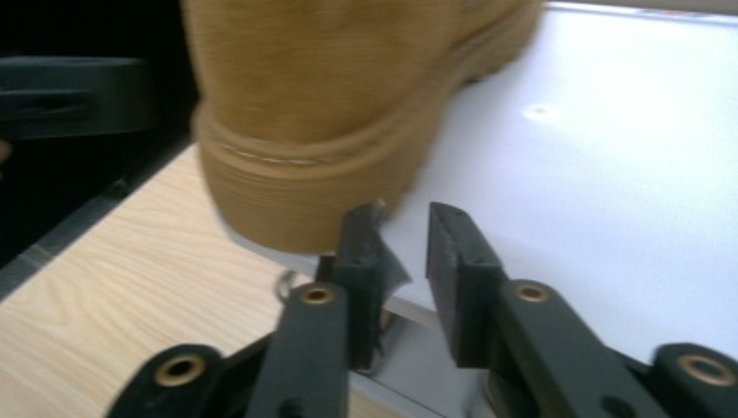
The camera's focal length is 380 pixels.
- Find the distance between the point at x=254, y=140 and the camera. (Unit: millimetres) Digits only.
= 122
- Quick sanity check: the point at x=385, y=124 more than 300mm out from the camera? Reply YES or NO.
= NO
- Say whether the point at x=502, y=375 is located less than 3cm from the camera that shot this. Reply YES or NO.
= NO
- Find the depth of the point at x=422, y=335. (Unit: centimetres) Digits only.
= 28.4
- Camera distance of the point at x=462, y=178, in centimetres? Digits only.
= 15.7
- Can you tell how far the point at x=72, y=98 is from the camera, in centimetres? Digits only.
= 11.9
